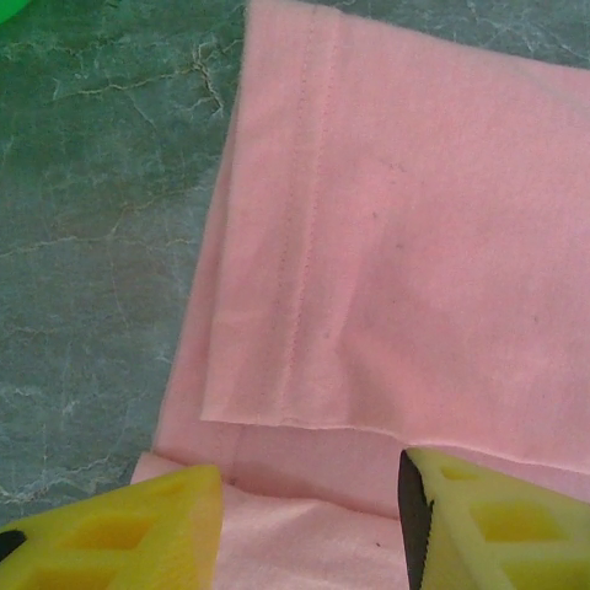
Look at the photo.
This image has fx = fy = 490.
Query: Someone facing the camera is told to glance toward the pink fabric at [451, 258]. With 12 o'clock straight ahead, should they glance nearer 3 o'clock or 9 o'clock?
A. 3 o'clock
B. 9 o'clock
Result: B
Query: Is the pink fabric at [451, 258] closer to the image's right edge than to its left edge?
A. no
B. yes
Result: B
